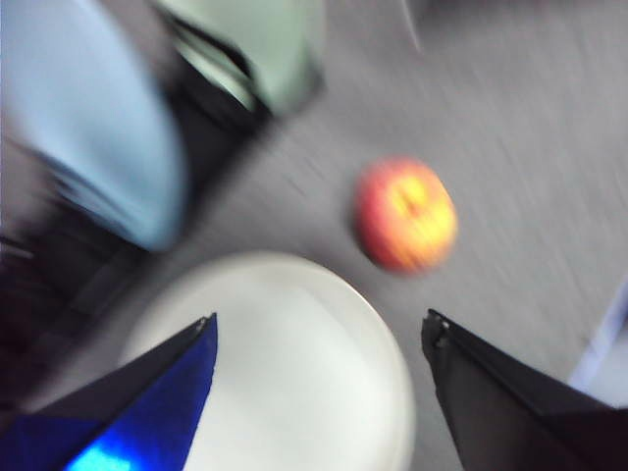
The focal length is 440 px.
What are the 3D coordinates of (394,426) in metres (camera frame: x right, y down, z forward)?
(0.051, 0.132, 0.312)

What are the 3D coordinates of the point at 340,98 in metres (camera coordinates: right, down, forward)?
(0.018, -0.136, 0.439)

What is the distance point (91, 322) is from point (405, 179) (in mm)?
281

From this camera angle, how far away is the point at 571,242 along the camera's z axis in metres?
0.350

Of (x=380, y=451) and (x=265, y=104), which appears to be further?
(x=265, y=104)

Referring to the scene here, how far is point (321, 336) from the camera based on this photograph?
1.120 ft

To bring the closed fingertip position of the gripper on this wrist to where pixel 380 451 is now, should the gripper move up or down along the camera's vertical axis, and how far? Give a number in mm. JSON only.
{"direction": "down", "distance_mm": 118}

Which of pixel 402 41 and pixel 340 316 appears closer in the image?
pixel 340 316

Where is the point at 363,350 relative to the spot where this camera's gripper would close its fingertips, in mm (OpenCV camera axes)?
(31, 56, 211)

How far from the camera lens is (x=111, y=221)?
1.249 ft

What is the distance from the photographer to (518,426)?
3.26 inches

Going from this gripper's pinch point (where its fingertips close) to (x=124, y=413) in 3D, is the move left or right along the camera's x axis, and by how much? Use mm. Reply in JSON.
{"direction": "left", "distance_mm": 37}

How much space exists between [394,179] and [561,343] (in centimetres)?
16.9

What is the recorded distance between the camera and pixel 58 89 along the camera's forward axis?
1.197ft

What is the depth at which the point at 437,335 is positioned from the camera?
0.395 ft

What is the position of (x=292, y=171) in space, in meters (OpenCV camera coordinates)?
(-0.027, -0.061, 0.415)

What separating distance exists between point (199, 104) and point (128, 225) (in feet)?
0.430

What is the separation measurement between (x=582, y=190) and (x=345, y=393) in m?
0.251

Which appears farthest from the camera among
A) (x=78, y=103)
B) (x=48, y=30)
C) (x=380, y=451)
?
(x=78, y=103)

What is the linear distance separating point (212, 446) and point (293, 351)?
89 mm

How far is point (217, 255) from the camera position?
1.279 ft

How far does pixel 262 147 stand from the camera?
0.429m

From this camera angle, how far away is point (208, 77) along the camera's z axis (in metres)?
0.416

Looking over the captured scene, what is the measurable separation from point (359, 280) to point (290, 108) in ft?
0.624

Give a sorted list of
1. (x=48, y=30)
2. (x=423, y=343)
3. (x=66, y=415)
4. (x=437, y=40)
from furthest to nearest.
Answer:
1. (x=437, y=40)
2. (x=48, y=30)
3. (x=423, y=343)
4. (x=66, y=415)

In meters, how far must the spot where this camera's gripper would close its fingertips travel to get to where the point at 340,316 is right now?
0.224

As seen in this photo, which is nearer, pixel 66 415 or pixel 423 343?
pixel 66 415
